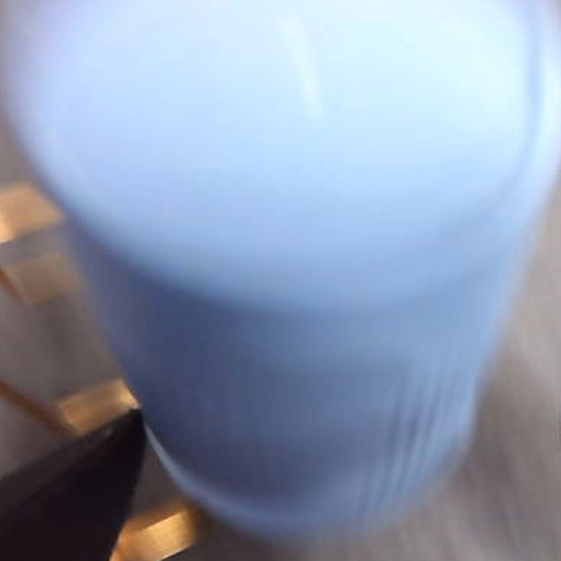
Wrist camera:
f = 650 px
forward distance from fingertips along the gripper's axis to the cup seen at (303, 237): 9.6 cm
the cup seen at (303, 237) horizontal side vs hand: left
